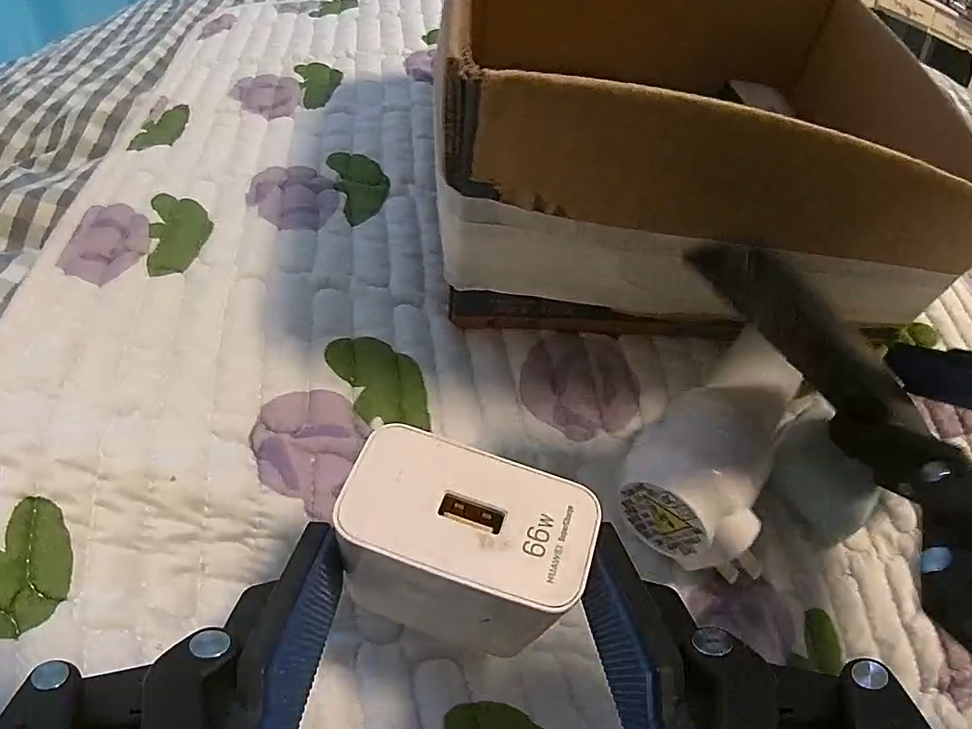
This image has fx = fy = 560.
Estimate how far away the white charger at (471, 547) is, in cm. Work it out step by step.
Actual size ~ 4.8 cm
Opposite edges: (336, 502), (584, 586)
Apparent size = sqrt((584 - 336)**2 + (586 - 502)**2) = 262 px
Depth = focal length * actual size / apparent size = 560 * 4.8 / 262 = 10.3 cm
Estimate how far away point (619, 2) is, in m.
0.239
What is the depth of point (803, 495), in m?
0.161
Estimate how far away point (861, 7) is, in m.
0.187
